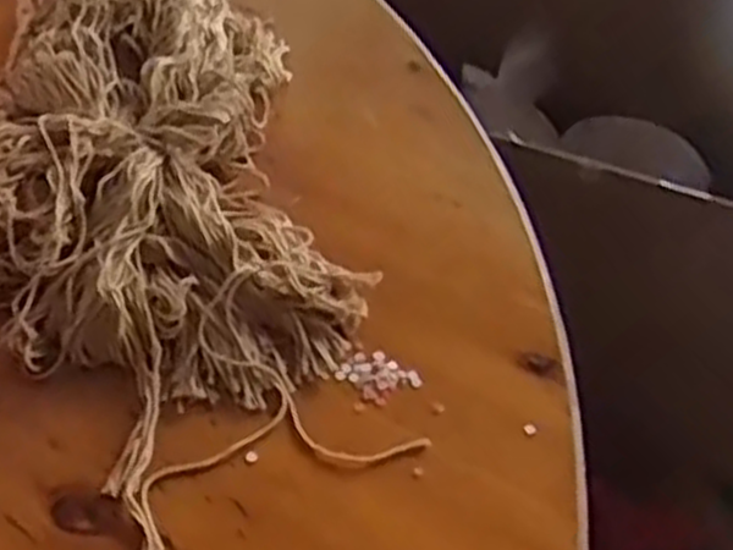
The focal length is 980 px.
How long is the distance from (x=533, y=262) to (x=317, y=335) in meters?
0.144

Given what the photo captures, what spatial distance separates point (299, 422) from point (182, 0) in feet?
0.954

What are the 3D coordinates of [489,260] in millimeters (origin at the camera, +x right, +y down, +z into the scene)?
(70, -8, 575)

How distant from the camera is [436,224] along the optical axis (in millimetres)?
588

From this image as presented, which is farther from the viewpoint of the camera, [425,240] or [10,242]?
[425,240]

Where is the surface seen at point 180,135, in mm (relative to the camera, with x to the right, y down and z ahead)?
(-109, -81, 558)

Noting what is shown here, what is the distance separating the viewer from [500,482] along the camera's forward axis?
47.5 centimetres

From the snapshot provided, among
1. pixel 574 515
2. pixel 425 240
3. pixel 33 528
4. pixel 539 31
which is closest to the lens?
pixel 33 528

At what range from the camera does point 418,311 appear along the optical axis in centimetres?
53.8

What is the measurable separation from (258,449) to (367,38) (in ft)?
1.173

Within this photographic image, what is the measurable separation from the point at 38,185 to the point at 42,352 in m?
0.095

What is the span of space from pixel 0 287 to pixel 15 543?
13.8 cm

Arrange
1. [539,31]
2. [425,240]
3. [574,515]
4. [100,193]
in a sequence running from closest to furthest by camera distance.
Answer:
[574,515]
[100,193]
[425,240]
[539,31]

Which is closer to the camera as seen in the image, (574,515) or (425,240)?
(574,515)

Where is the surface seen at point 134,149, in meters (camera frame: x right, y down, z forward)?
(-0.131, -0.071, 0.542)

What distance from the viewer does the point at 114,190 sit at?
0.523 m

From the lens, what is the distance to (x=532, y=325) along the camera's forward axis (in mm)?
547

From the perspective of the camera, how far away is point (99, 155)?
533 mm

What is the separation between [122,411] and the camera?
1.543 feet

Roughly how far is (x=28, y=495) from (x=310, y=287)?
0.580ft

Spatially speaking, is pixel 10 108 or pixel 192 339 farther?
pixel 10 108

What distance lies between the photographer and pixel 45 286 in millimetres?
491

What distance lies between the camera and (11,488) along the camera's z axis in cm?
43.9
